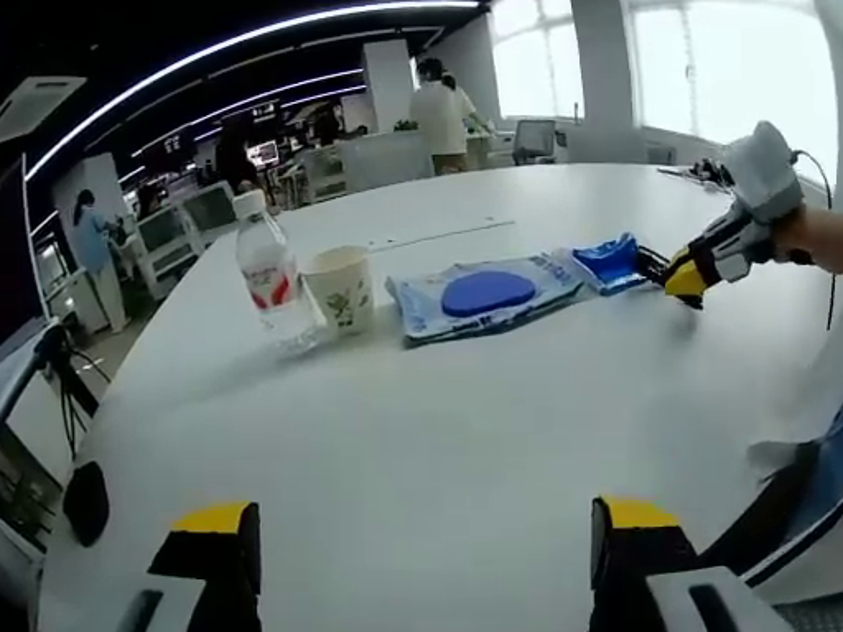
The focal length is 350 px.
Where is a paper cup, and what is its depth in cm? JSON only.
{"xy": [336, 274], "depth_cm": 32.4}
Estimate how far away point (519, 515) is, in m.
0.191
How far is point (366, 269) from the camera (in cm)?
34.7
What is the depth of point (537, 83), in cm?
293.4
